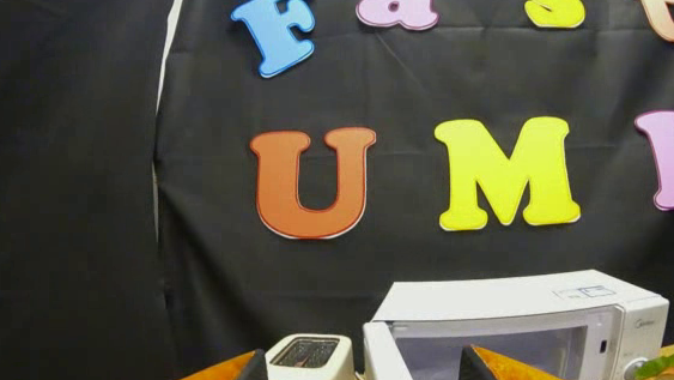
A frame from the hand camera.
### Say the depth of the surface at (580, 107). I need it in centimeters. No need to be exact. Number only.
77

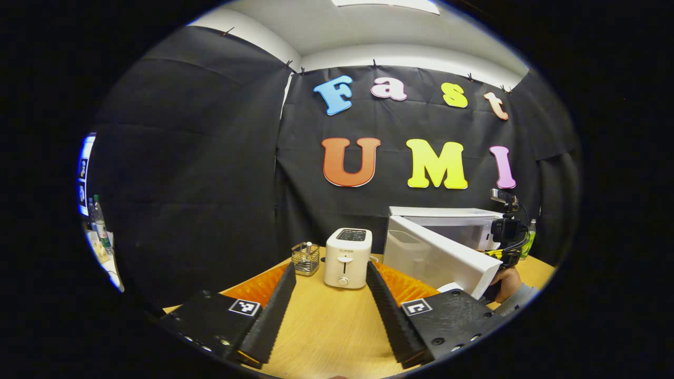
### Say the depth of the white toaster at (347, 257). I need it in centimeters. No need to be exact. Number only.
38

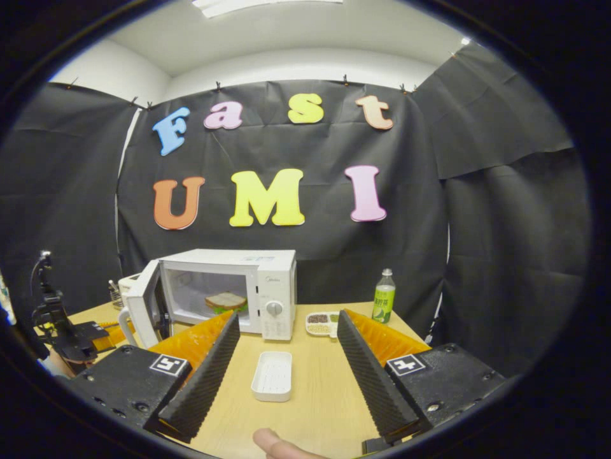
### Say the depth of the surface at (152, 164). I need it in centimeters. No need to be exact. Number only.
83

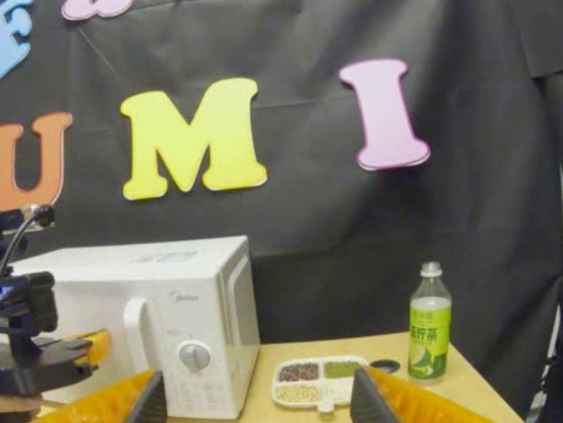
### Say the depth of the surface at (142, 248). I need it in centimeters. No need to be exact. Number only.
70

